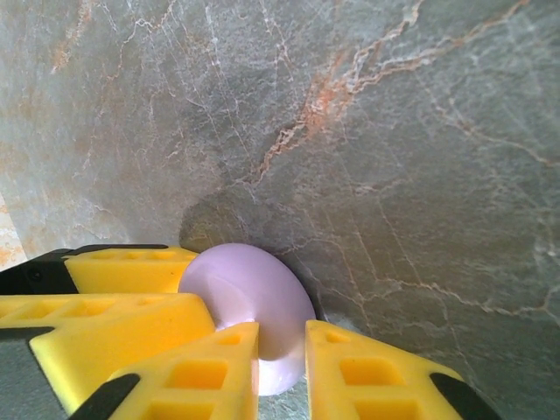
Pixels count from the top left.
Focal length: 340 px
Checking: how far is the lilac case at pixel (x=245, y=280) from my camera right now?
About 3.8 inches

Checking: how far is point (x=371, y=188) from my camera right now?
About 3.1 inches

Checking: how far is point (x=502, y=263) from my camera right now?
About 2.5 inches

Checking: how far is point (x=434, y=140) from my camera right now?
About 2.6 inches

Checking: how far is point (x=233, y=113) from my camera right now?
About 4.0 inches

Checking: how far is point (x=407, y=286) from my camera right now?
About 3.1 inches

